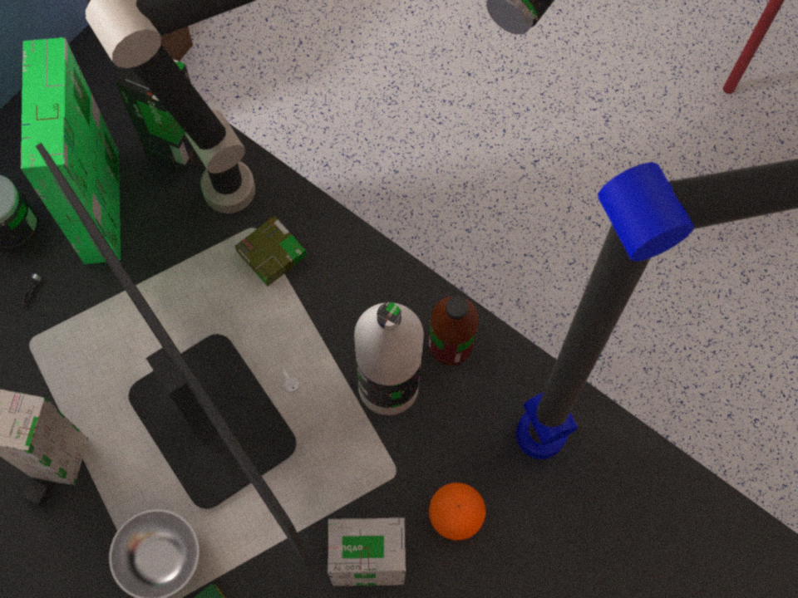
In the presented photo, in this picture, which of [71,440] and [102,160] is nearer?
[71,440]

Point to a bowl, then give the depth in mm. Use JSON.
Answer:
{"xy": [154, 554], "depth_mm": 1540}

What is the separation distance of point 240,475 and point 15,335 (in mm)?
404

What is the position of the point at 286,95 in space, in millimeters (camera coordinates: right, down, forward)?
(-269, -488, 2667)

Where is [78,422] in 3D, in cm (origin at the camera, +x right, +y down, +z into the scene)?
(-46.2, 17.8, 160.8)

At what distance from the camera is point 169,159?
1737mm

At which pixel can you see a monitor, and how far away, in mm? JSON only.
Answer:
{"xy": [227, 389], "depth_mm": 1617}

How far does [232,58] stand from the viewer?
2701mm

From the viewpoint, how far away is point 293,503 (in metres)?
1.570

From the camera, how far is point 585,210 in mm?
2568

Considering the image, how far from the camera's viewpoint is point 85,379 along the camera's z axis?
1631 millimetres

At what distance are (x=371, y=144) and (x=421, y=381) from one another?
110.5 cm

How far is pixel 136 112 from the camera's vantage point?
64.10 inches

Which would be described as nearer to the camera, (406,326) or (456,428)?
(406,326)

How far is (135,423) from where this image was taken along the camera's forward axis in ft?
5.276

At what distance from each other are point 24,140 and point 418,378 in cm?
60.4

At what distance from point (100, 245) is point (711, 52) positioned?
6.282 feet

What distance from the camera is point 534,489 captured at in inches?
62.26

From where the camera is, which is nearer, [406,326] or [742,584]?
[406,326]
